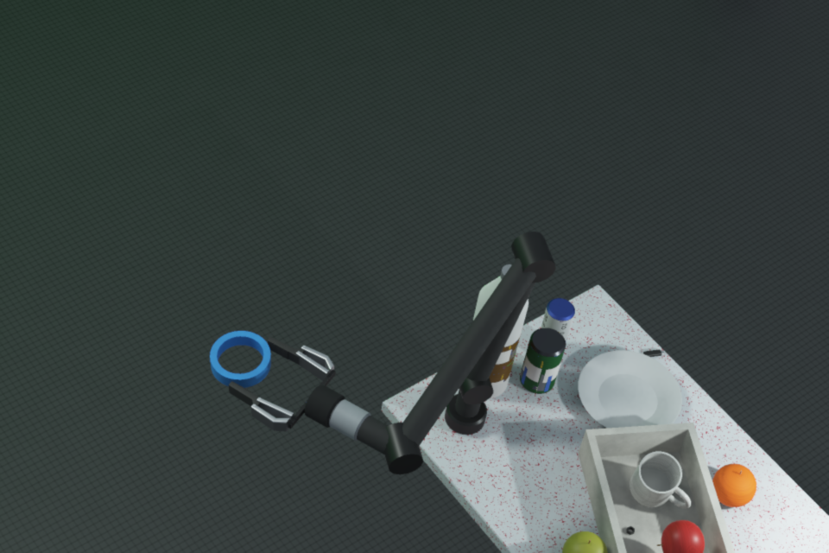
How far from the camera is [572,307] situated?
2.91m

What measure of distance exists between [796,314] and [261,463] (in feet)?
4.70

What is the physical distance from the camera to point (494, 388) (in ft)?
9.52

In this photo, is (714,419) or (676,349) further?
(676,349)

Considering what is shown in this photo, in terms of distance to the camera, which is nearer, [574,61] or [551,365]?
[551,365]

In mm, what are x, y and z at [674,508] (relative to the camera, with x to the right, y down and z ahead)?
(460, 409, 2810)

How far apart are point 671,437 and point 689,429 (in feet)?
0.12

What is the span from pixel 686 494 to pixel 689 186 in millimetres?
1693

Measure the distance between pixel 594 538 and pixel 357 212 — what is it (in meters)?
1.61

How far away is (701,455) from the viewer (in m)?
2.80

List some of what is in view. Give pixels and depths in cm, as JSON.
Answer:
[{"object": "can", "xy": [542, 360], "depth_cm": 286.3}]

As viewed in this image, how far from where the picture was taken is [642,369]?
9.824 ft

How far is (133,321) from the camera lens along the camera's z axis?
12.437ft

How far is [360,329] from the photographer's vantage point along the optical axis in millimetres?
3853

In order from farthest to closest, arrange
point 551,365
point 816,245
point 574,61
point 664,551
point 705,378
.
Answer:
point 574,61 → point 816,245 → point 705,378 → point 551,365 → point 664,551

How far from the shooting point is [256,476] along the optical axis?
3.55 meters

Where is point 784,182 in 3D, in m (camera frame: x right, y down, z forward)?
(1.010, -0.256, 4.345)

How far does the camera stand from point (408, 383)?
3.77m
